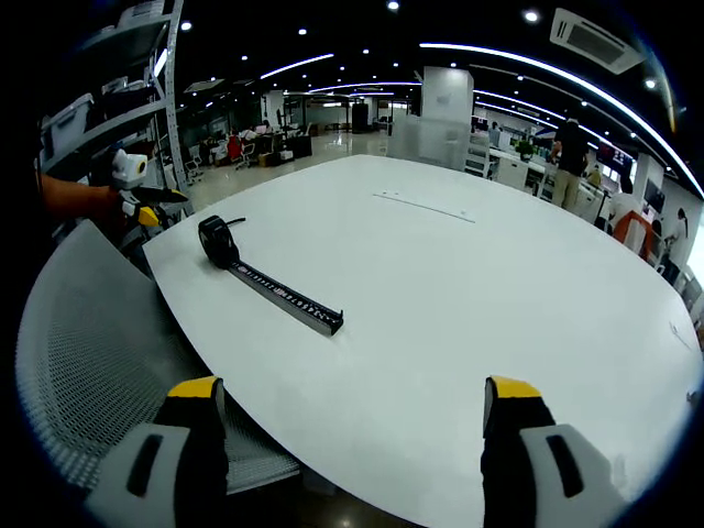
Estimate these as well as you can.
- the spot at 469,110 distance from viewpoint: 3.9 m.
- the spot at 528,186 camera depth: 2.3 m.
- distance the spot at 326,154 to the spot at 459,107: 3.3 m.
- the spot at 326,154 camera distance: 4.4 m.
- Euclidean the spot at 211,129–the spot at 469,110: 6.5 m.
